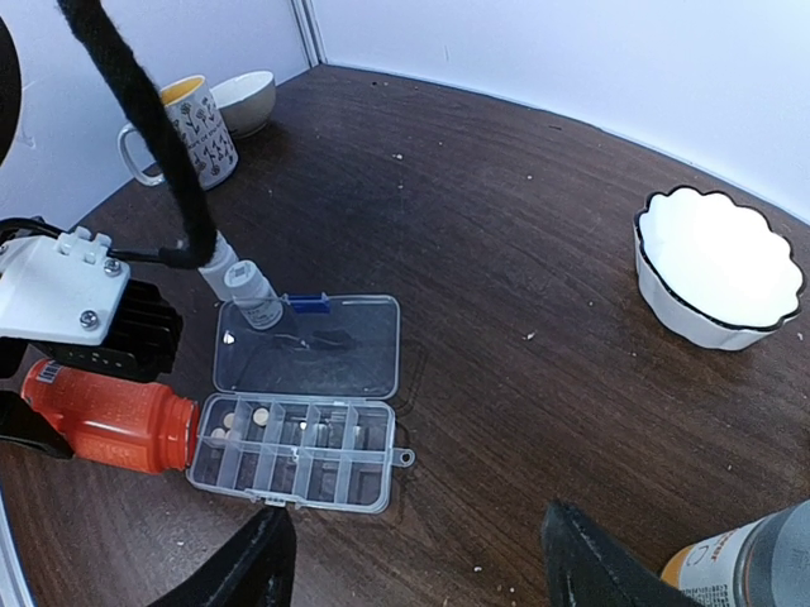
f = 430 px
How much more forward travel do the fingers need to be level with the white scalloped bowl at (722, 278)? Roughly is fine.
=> The white scalloped bowl at (722, 278): 20 centimetres.
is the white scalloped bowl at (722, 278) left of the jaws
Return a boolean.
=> false
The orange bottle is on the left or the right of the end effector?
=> I'd say left.
